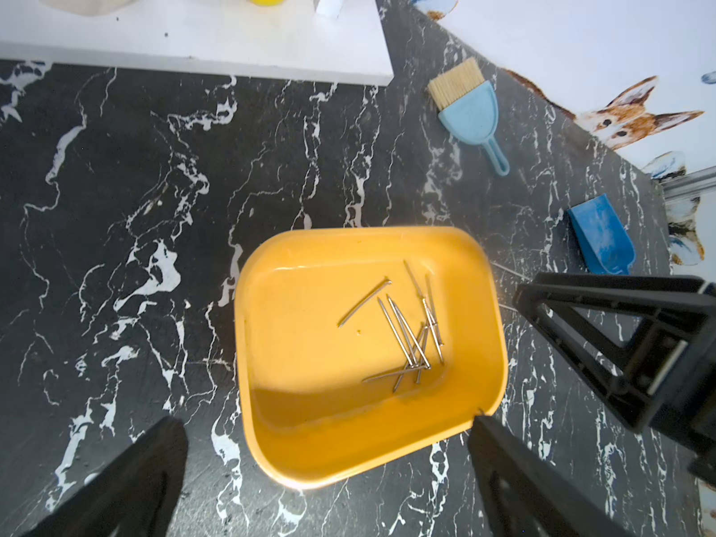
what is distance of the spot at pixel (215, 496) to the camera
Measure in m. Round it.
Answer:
Around 0.22m.
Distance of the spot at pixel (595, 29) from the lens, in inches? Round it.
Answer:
The spot at pixel (595, 29) sits about 18in away.
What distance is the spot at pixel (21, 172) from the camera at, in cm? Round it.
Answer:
Approximately 19cm.
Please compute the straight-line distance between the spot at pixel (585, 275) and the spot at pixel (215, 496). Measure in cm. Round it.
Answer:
Around 29cm.
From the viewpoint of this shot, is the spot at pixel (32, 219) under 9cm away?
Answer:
No.
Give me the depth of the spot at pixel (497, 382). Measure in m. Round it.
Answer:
Close to 0.29m.
